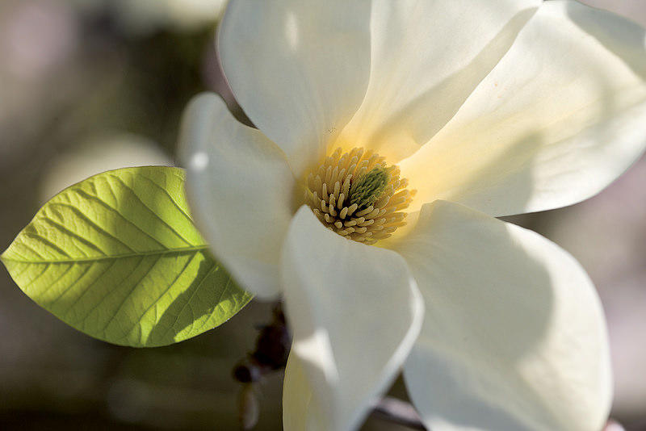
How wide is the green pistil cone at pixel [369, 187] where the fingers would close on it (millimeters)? Around 7 mm across.
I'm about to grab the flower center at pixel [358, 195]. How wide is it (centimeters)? About 2.7 cm, judging by the image.
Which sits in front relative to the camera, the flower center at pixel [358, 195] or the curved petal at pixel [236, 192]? The curved petal.
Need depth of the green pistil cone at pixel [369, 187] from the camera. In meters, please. Around 0.240 m.
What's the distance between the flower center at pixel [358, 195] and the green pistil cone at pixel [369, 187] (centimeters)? 0.4 cm
